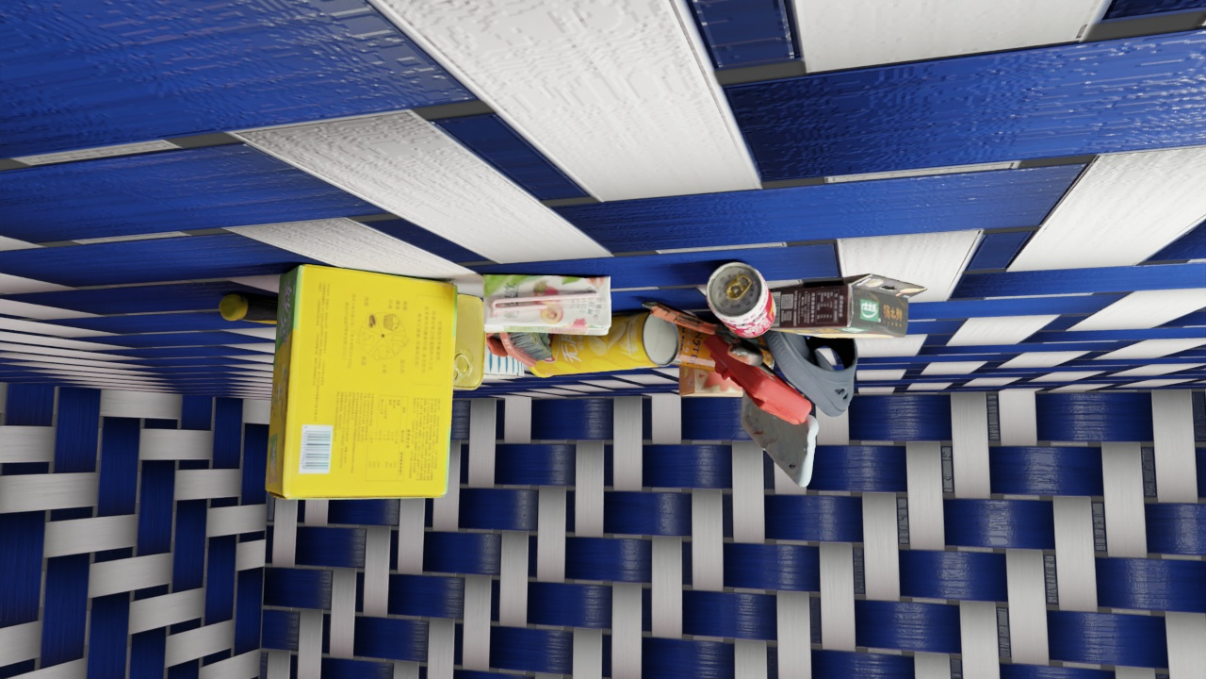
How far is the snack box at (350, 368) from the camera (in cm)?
81.9
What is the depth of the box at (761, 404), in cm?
99.7
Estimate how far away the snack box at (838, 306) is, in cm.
88.9
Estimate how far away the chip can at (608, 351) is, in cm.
110.6
